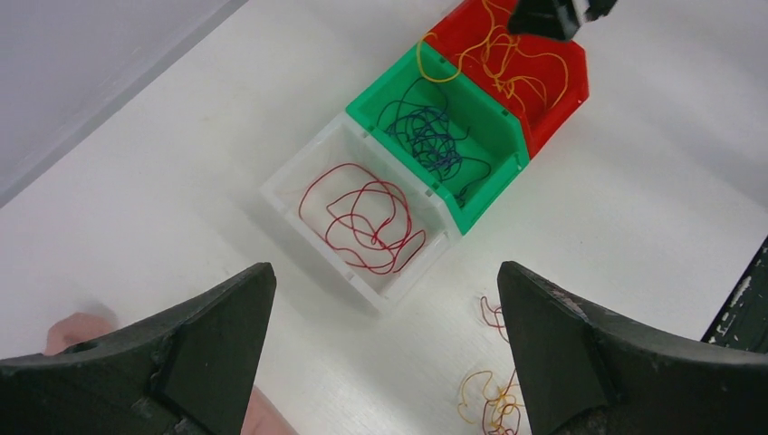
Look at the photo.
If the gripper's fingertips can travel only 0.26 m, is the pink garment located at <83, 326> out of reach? Yes.
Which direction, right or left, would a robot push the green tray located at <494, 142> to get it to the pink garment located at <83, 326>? Left.
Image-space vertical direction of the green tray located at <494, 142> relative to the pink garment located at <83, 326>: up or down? Up.
